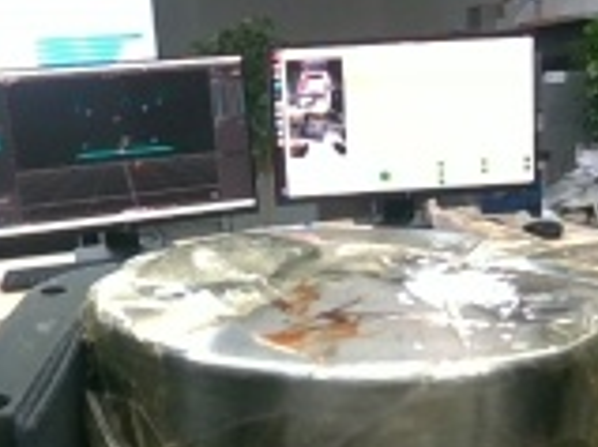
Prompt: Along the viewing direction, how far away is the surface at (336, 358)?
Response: 6.9 centimetres

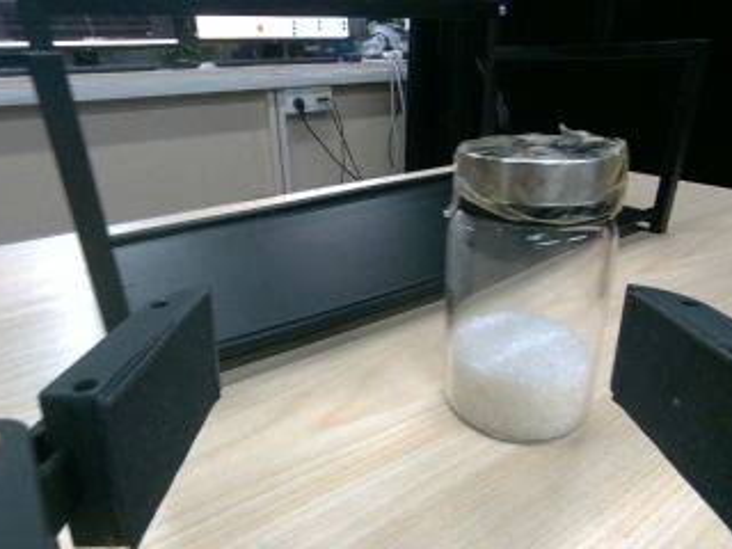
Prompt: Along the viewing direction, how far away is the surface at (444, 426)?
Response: 21.1 centimetres

